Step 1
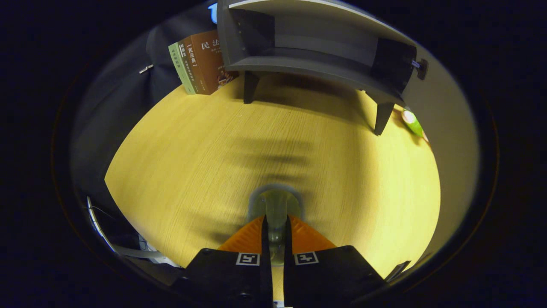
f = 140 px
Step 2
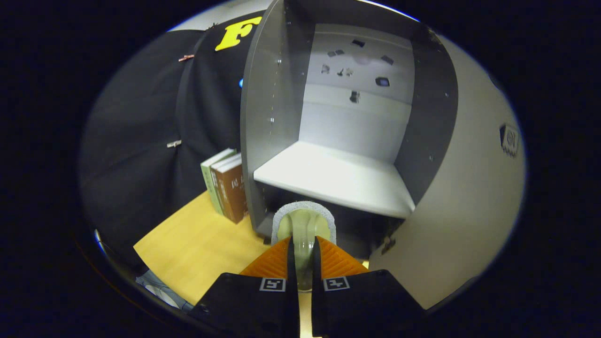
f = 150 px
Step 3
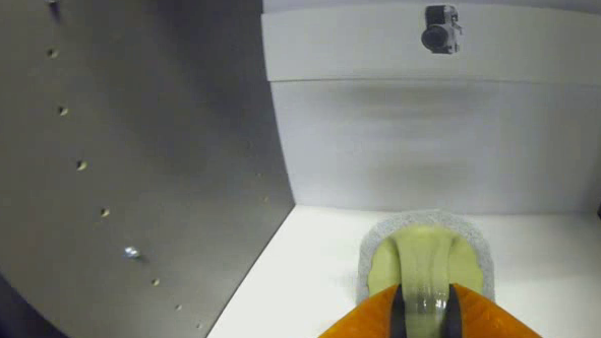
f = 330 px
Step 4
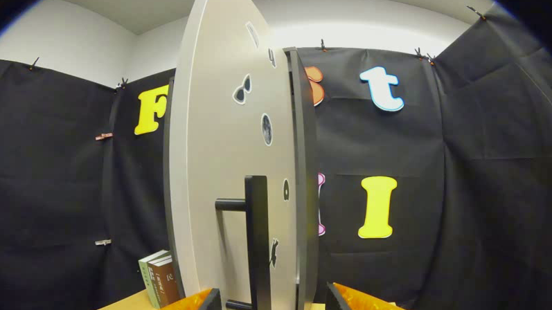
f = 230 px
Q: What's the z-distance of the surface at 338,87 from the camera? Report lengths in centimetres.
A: 92.1 cm
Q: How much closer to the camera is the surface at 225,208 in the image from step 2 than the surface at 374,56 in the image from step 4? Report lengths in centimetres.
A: 42.6 cm
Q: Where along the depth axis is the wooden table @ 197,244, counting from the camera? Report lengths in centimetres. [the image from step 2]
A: 39.9 cm
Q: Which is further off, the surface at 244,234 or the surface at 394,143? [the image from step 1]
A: the surface at 394,143
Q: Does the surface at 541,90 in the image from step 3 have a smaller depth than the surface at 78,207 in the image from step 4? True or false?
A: true
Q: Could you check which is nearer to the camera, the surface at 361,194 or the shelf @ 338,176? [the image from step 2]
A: the surface at 361,194
